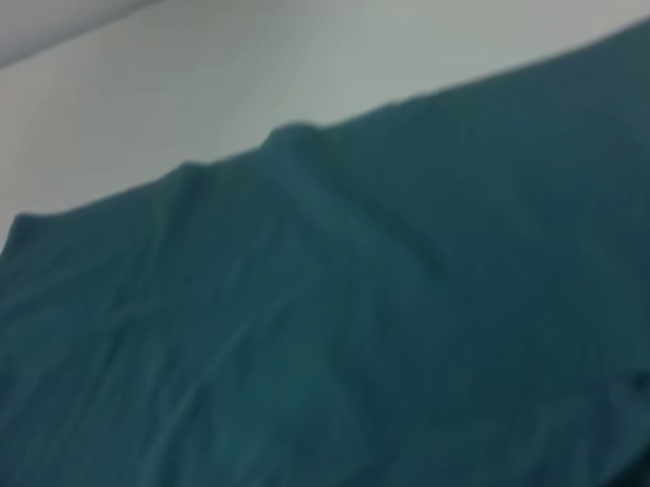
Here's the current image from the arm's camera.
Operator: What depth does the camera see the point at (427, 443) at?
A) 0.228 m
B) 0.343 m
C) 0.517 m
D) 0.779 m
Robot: B
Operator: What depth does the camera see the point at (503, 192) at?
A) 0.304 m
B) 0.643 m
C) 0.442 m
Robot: C
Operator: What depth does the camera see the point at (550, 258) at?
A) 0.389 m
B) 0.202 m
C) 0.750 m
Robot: A
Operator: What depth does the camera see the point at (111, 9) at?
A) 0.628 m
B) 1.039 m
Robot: B
